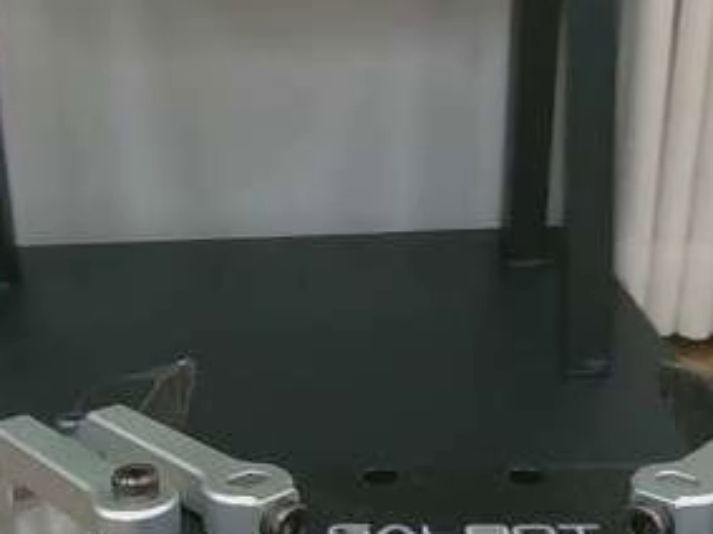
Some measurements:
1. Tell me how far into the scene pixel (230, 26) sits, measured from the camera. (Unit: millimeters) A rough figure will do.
1000 mm
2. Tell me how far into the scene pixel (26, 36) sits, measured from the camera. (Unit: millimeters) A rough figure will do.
994 mm
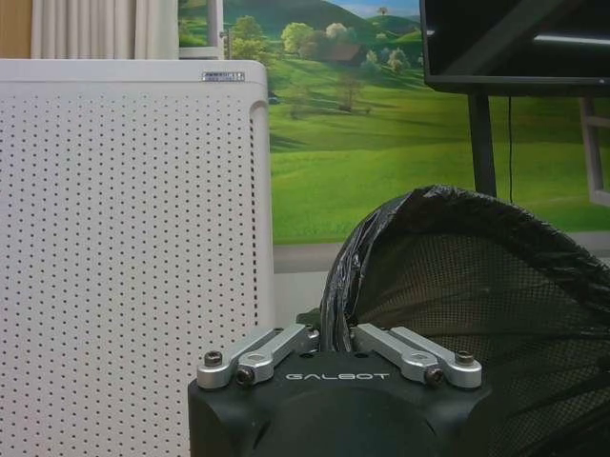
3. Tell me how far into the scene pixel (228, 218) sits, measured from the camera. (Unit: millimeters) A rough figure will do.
605 mm
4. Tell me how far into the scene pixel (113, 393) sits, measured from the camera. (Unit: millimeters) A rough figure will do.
567 mm
